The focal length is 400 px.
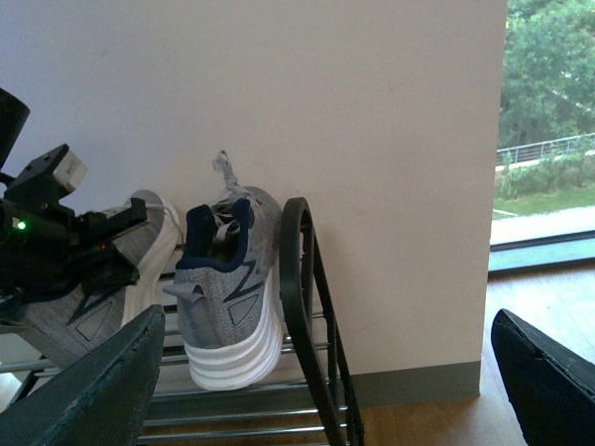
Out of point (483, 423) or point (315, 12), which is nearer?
point (315, 12)

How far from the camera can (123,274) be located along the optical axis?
0.33 m

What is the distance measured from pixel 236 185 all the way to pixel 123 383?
33.1 centimetres

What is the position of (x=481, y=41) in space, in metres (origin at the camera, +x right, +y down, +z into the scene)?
(0.204, -0.202, 0.439)

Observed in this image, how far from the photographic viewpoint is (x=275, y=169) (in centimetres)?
52.4

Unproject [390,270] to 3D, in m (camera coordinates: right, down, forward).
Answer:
(0.144, 0.074, 0.614)

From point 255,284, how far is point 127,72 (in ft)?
1.03

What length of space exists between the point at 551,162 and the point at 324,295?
2.806 feet

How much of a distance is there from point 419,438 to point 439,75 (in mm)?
692

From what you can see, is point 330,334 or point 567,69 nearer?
point 330,334

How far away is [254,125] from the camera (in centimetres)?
49.4

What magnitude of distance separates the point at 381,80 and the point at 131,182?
1.155 ft

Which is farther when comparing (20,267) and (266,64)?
(266,64)

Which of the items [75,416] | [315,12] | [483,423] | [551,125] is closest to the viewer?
[75,416]

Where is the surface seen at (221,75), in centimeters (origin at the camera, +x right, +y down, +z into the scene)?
(-8.9, -17.3, 46.5)

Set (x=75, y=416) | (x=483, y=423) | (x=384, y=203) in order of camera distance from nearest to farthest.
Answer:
(x=75, y=416) < (x=384, y=203) < (x=483, y=423)

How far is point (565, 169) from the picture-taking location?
3.524 ft

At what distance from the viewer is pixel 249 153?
513mm

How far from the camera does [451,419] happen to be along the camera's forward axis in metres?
0.80

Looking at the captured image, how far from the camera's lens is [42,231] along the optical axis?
27.6 centimetres

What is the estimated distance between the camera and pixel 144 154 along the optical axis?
1.701 feet

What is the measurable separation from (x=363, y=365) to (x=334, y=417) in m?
0.32

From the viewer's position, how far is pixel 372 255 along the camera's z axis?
59.8 centimetres
